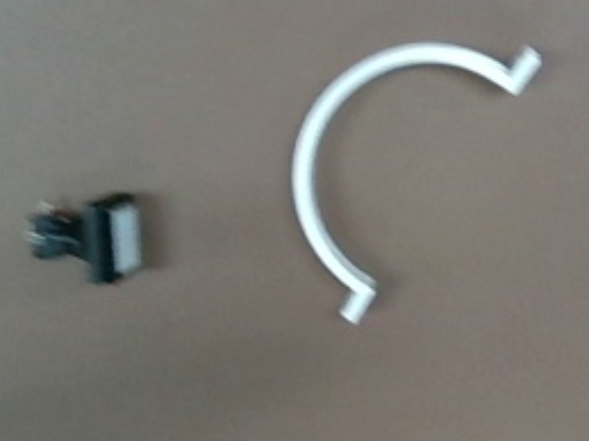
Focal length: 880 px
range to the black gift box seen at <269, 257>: not visible
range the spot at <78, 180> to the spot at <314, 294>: 161 millimeters
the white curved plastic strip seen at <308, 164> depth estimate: 538 millimeters
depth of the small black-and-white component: 549 millimeters
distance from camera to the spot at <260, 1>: 527 millimeters
